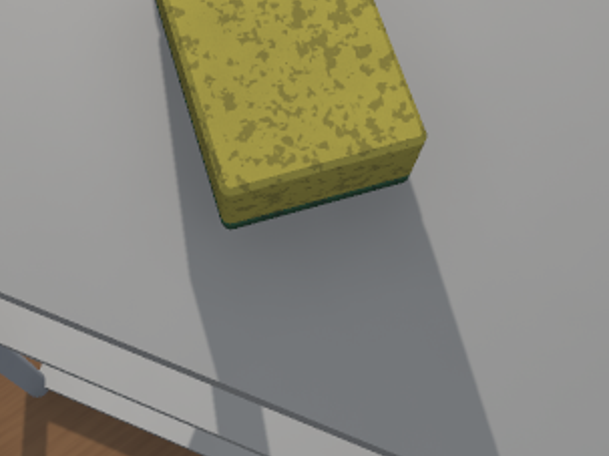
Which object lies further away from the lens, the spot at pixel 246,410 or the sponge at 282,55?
the spot at pixel 246,410
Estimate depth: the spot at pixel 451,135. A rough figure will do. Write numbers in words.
thirty-five centimetres
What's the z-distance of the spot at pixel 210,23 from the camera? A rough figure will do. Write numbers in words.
thirty-two centimetres
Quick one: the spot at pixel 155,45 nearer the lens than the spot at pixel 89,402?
yes
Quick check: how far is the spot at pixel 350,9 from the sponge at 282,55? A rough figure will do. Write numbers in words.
three centimetres
